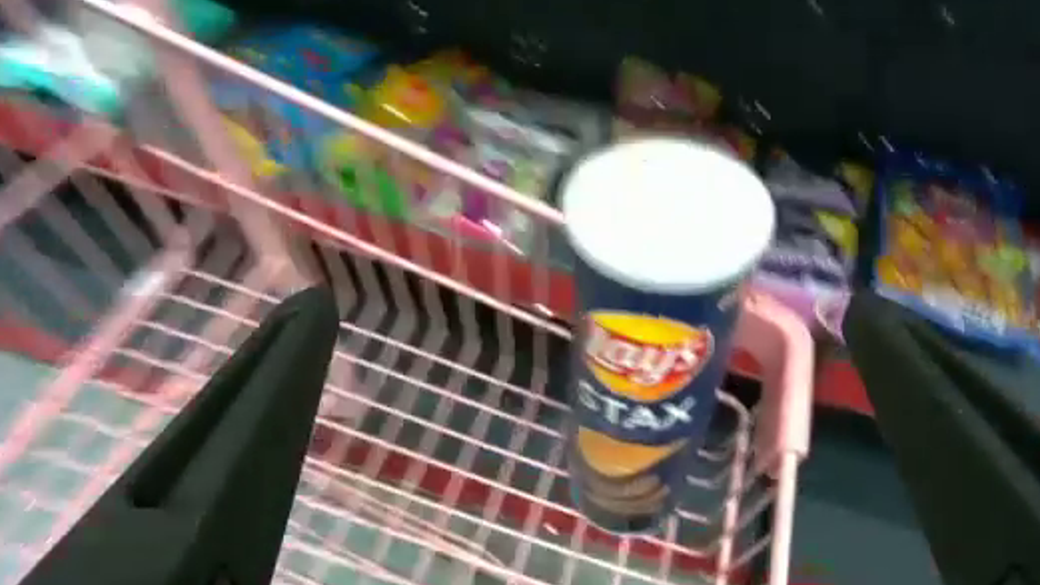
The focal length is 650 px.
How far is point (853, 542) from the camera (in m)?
0.940
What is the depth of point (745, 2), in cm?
65.6
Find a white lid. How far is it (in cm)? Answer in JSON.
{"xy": [663, 200], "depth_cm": 23.4}
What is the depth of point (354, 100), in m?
0.694
